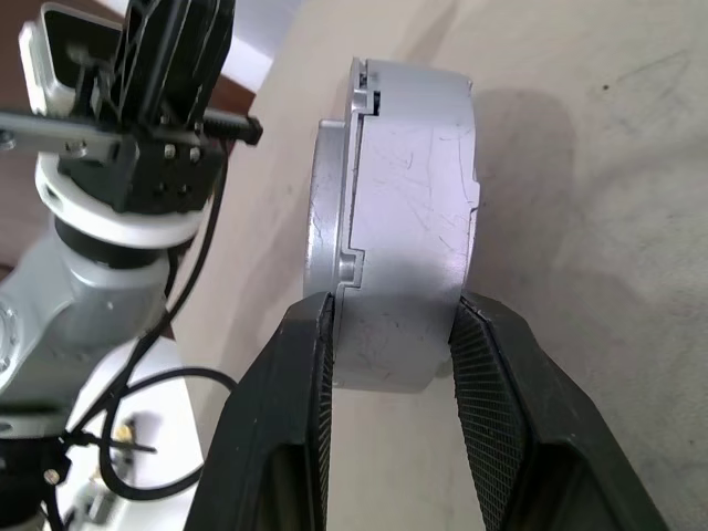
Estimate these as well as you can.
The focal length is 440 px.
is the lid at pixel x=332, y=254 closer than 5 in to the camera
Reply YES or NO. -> YES.
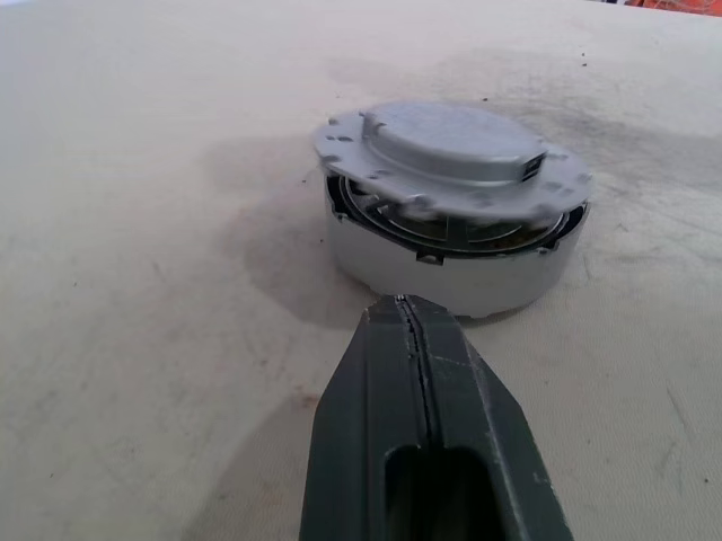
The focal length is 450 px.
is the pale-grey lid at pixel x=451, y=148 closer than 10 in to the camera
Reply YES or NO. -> YES.
